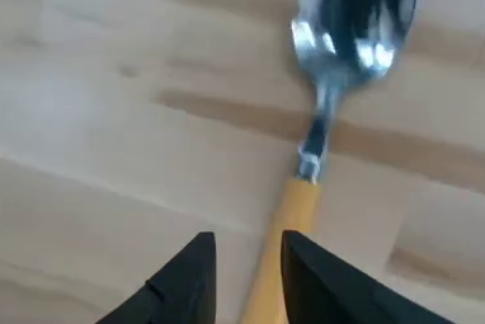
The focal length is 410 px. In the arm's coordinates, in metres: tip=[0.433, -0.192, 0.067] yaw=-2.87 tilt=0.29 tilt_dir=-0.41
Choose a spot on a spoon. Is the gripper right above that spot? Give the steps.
Spoon: at (351, 23)
Going straight down, the gripper lands at: (276, 192)
Gap right in the image ≈ 0.026 m
Gap up in the image ≈ 0.066 m
Image right, in the arm's axes = (cos(yaw), sin(yaw)) = (cos(-2.87), sin(-2.87)) = (-0.963, -0.268)
Image up, in the arm's axes = (-sin(yaw), cos(yaw)) = (0.268, -0.963)
Move = gap right × image right + gap up × image up = 0.026 × (-0.963, -0.268) + 0.066 × (0.268, -0.963) = (-0.007, -0.071) m
Target = tip + move = (0.433, -0.192) + (-0.007, -0.071) = (0.426, -0.263) m
Length of the move = √((-0.007)² + (-0.071)²) = 0.071 m
Lined up (within 0.02 m)? 0.071 ≥ 0.02, so no
